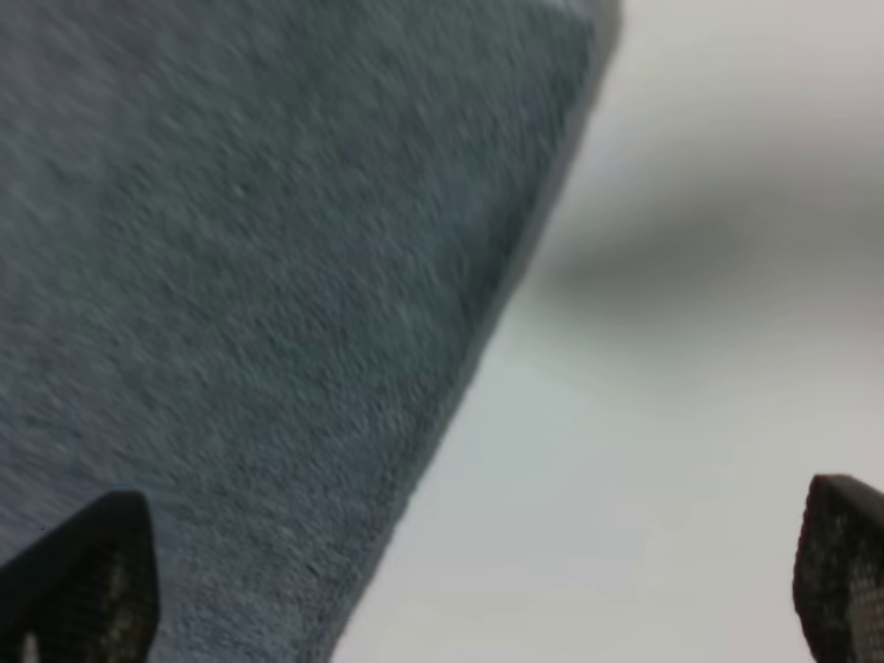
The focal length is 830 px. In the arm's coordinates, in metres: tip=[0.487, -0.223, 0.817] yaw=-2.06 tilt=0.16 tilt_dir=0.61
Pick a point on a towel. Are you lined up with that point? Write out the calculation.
Towel: pixel (275, 276)
Spot straight below the gripper: (507, 352)
Gap right in the picture ~ -0.055 m
Gap up in the picture ~ 0.020 m
Picture right, in the arm's axes = (cos(yaw), sin(yaw)) = (cos(-2.06), sin(-2.06)) = (-0.470, -0.883)
Picture up, in the arm's axes = (-sin(yaw), cos(yaw)) = (0.883, -0.470)
Move = gap right * picture right + gap up * picture up = -0.055 * (-0.470, -0.883) + 0.020 * (0.883, -0.470) = (0.044, 0.039) m
Target = tip + move = (0.487, -0.223) + (0.044, 0.039) = (0.531, -0.184) m
Length of the move = sqrt(0.044**2 + 0.039**2) = 0.059 m
Lined up (within 0.02 m)? 0.059 >= 0.02, so no
